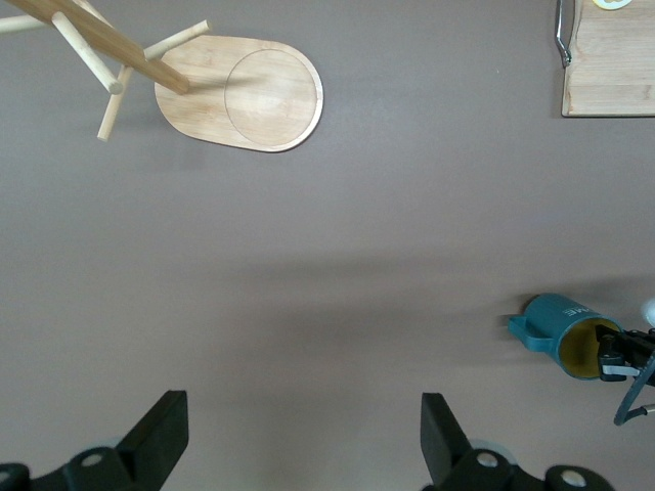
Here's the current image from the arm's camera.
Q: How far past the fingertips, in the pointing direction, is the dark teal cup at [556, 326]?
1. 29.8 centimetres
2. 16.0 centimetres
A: 1.
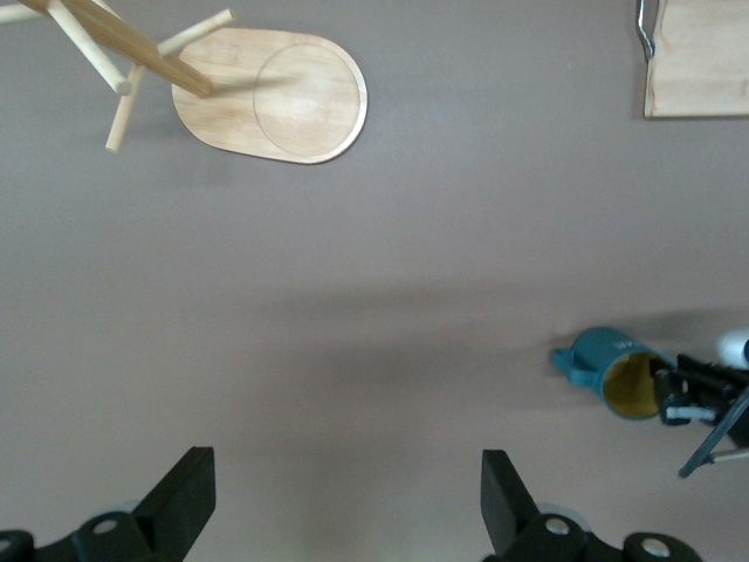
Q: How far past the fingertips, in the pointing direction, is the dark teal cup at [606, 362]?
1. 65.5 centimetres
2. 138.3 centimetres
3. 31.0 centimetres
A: 3.
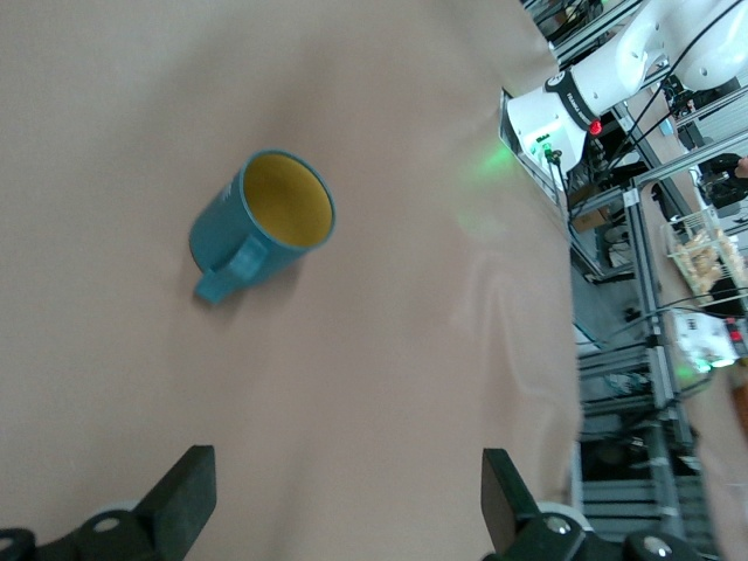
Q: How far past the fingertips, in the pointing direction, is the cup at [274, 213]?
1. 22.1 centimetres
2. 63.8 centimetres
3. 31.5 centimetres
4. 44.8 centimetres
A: 1.
